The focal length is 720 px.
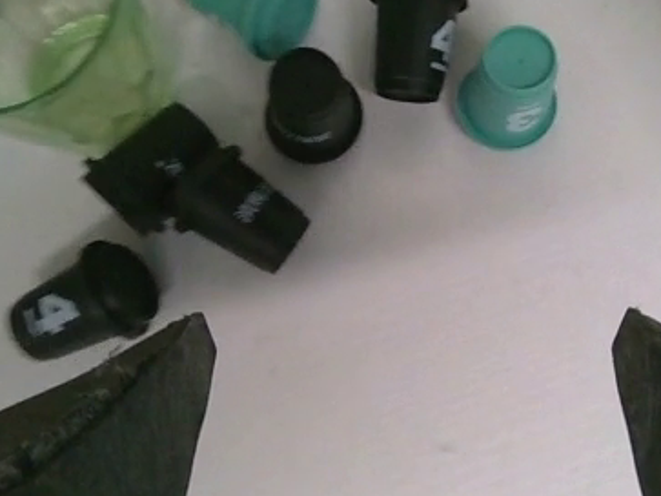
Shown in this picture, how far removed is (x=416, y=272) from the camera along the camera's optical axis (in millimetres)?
257

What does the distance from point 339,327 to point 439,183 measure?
0.209 feet

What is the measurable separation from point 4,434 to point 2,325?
0.672 feet

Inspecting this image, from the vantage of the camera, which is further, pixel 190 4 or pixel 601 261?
pixel 190 4

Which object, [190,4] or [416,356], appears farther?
[190,4]

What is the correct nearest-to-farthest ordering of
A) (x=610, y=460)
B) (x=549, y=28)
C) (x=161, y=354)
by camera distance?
1. (x=161, y=354)
2. (x=610, y=460)
3. (x=549, y=28)

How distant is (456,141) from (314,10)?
0.072 metres

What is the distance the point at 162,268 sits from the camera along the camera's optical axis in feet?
0.873

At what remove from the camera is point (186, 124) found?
246 millimetres

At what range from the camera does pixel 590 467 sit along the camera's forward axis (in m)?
0.243

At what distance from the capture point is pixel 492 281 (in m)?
0.254

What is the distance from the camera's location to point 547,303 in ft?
0.823

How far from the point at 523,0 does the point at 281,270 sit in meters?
0.137

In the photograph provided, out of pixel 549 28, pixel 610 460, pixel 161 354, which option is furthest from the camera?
pixel 549 28

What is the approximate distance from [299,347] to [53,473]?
0.181 metres

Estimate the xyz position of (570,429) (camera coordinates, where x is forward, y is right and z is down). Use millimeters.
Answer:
(245, 84, 63)

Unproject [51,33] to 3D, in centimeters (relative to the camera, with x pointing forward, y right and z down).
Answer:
(26.3, -10.1, -7.8)

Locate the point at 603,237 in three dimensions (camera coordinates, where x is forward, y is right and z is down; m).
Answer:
(0.252, 0.099, -0.004)

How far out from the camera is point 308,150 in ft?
0.829

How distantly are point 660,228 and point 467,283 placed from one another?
73 mm

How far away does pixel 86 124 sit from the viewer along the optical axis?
0.232 metres

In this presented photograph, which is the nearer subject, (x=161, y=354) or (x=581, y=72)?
(x=161, y=354)

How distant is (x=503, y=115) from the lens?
0.236 m
